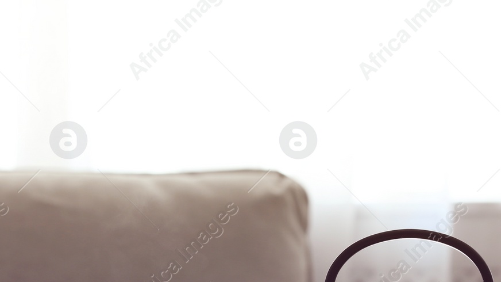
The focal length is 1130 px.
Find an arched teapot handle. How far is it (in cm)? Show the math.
Position in the image: (411, 235)
Edge pixels: (332, 265), (492, 275)
Size in pixels = √((492 − 332)² + (275 − 265)²) = 160 px
Physical size ≈ 14.5 cm
Distance from the camera = focal length × physical size / size in pixels = 1130 × 14.5 / 160 = 102.4 cm
